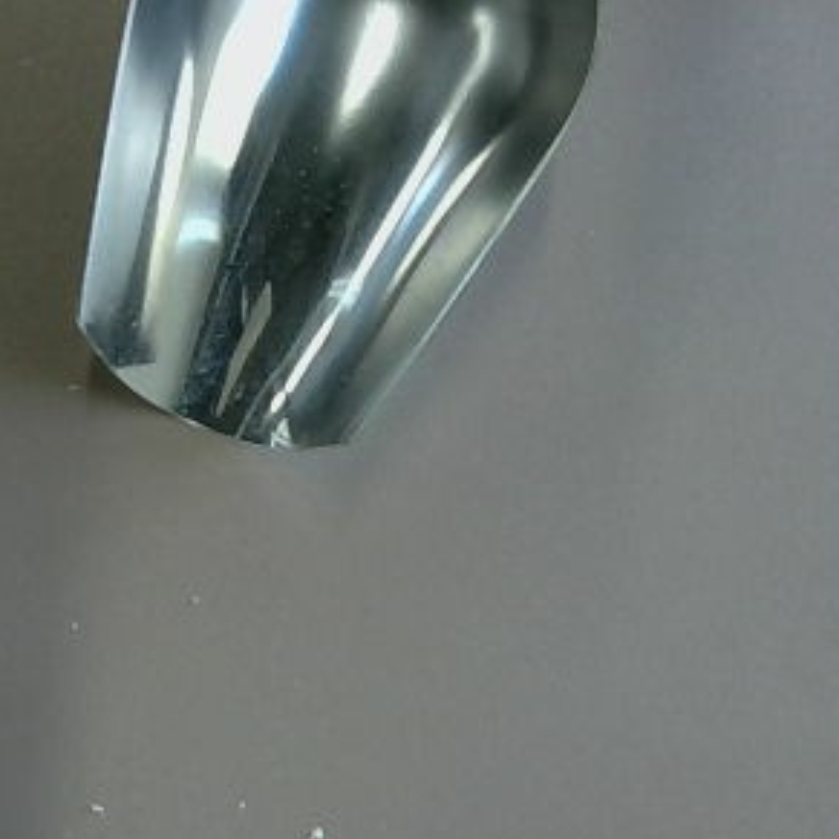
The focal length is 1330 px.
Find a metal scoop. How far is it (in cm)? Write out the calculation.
Pixel: (335, 108)
Edge pixels: (128, 8), (578, 95)
Size in the image = sqrt((578 - 128)^2 + (95 - 8)^2) = 458 px
Actual size: about 9.7 cm
Distance from the camera = focal length * actual size / size in the image = 1330 * 9.7 / 458 = 28.2 cm
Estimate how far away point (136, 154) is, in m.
0.286
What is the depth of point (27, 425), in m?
0.314
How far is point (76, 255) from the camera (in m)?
0.315
